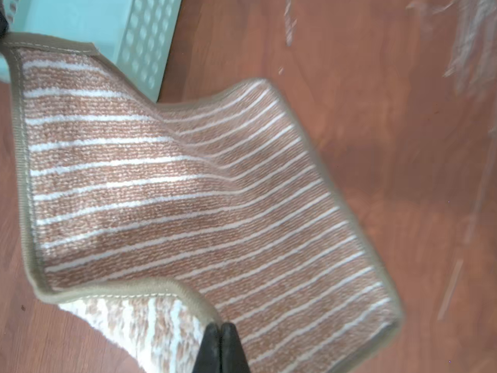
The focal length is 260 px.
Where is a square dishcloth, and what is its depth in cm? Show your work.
Location: (186, 206)
Edges: (36, 294), (305, 134)
Size in pixels = √((305 − 36)² + (294 − 134)²) = 313 px
Real size ≈ 22.8 cm
Distance from the camera = focal length × real size ÷ size in pixels = 260 × 22.8 ÷ 313 = 18.9 cm
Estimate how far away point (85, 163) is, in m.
0.151
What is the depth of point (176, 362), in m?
0.120
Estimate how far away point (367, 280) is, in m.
0.211
